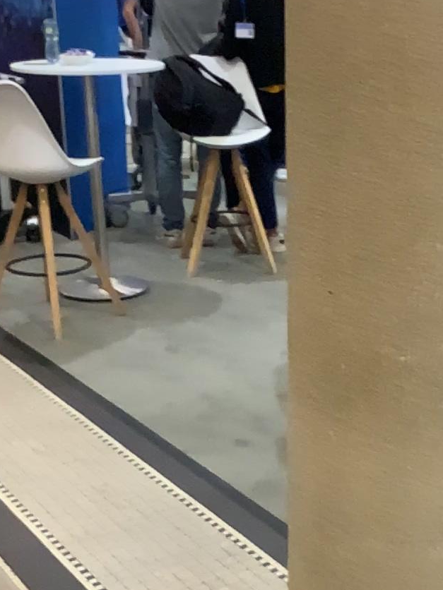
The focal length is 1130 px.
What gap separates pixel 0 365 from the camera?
4662 mm

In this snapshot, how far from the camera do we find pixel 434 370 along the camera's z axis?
1.60m

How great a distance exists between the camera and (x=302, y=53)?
162cm

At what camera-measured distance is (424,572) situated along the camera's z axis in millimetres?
1689

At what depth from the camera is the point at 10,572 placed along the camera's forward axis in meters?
3.02

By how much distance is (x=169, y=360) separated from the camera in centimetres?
466

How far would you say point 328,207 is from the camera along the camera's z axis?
64.4 inches

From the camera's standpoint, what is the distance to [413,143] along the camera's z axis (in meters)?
1.53

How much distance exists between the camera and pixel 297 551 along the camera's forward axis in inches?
72.3
